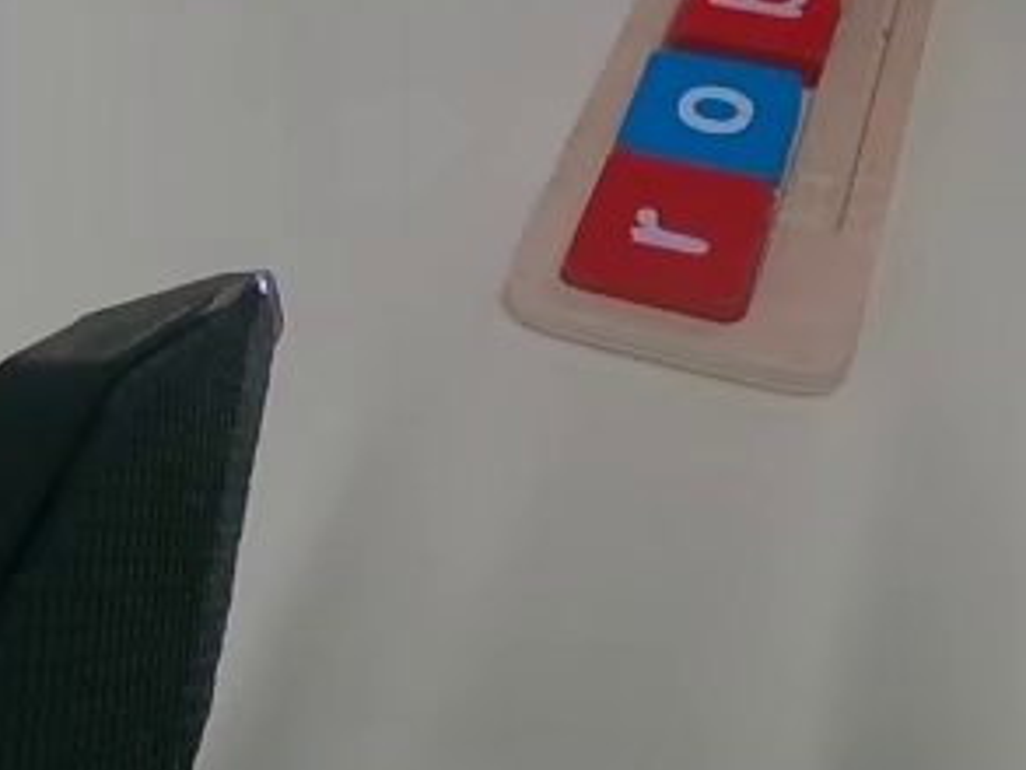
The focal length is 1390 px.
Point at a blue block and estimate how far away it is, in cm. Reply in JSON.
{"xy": [723, 113], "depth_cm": 23.2}
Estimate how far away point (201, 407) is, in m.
0.09
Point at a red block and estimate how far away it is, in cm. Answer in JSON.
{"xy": [670, 236], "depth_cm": 21.2}
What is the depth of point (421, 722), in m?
0.16
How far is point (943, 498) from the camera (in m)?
0.19
